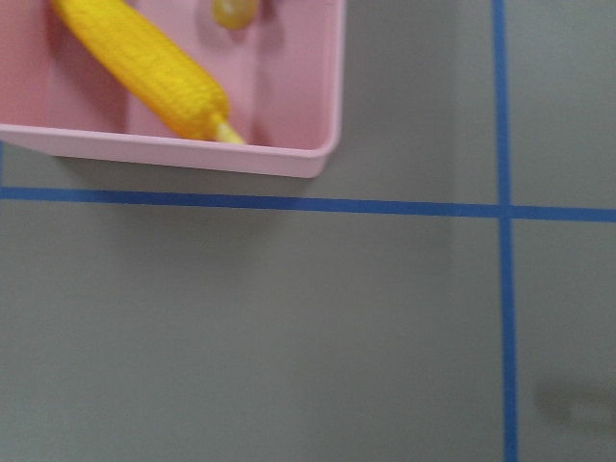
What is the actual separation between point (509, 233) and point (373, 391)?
0.517 ft

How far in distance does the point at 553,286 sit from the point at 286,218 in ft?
0.684

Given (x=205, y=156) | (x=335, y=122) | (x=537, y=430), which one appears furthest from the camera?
(x=537, y=430)

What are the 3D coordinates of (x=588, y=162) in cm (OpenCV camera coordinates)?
(21.6, -5.5, 34.4)

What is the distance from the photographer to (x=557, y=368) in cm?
33.2

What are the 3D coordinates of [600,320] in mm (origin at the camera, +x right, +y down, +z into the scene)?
(218, 65, 334)

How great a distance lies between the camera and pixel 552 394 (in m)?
0.330

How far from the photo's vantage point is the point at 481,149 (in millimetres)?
347

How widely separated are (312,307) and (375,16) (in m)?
0.235

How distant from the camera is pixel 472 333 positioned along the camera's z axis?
33.5 centimetres

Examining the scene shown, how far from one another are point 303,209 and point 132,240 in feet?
0.443

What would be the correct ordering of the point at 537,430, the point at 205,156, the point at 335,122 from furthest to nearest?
the point at 537,430
the point at 205,156
the point at 335,122

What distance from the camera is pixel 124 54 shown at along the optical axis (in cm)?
30.8

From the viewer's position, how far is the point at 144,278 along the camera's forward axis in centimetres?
34.5

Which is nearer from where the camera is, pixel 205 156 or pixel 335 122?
pixel 335 122

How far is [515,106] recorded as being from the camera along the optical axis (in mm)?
349

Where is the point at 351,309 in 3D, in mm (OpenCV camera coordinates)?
(33, 57, 339)

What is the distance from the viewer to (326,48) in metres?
0.348

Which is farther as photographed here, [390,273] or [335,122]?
[390,273]

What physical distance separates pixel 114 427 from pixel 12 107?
0.795ft

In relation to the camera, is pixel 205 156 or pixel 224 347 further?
pixel 224 347

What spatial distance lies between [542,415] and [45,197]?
413 millimetres

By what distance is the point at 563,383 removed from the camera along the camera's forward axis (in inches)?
13.02
